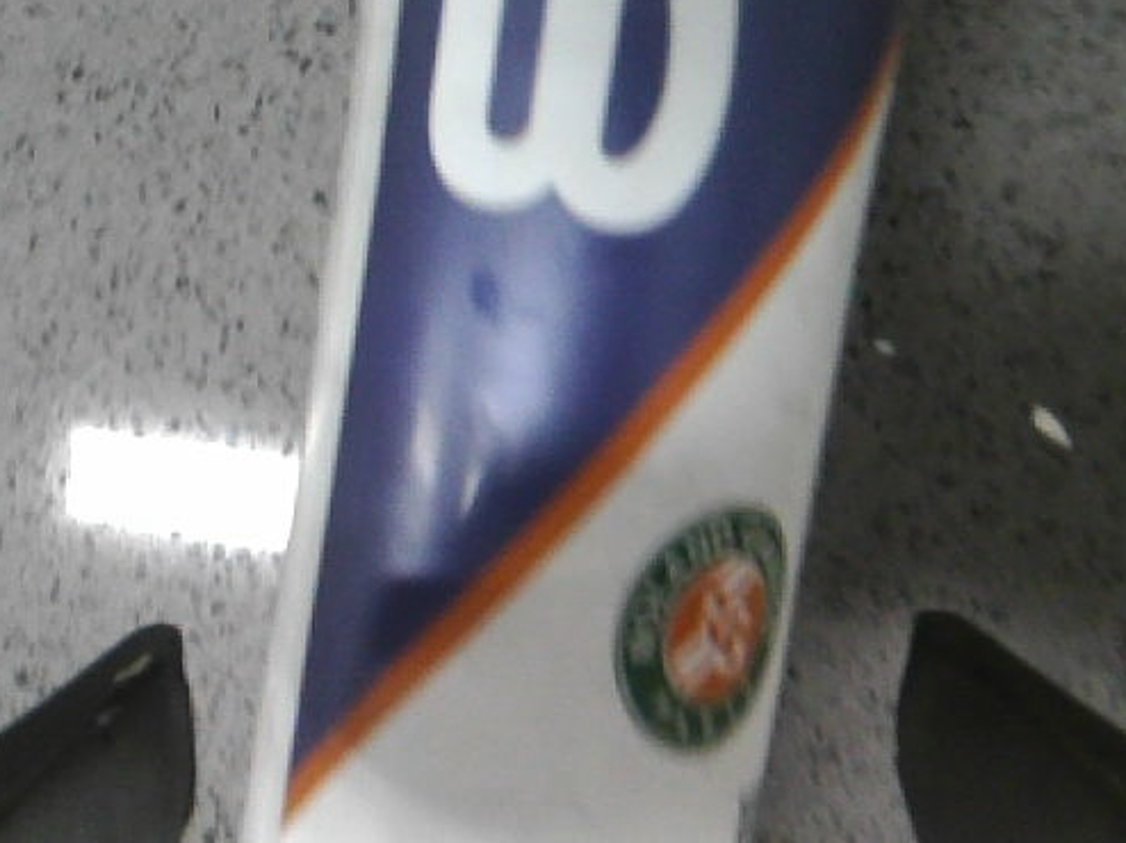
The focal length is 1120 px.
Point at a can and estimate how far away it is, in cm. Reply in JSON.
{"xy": [627, 76], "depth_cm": 11.8}
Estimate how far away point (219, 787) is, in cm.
21.3
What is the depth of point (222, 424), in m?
0.206
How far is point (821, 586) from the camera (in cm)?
19.8
